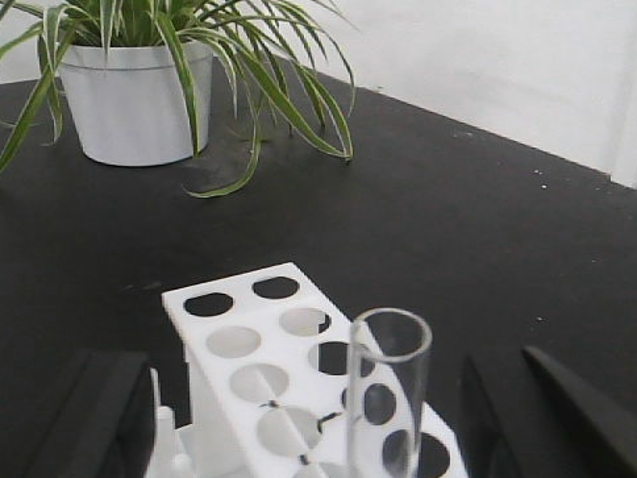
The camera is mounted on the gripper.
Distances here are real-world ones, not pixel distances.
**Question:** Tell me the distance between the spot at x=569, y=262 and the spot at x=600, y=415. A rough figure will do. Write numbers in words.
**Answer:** Four hundred seventy millimetres.

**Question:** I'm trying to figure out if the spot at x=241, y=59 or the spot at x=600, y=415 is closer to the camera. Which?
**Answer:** The spot at x=600, y=415.

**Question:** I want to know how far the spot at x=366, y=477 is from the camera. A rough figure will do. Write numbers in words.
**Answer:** One hundred sixty millimetres.

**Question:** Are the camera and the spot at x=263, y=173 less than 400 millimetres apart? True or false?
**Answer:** False.

